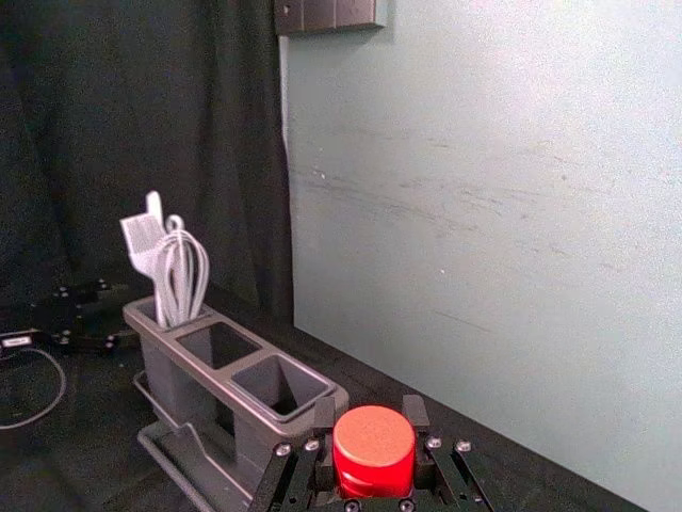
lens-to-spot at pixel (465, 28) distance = 66.7cm
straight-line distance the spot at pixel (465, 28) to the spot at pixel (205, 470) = 71.3cm
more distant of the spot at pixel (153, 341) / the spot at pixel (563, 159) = the spot at pixel (563, 159)
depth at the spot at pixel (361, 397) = 52.2cm
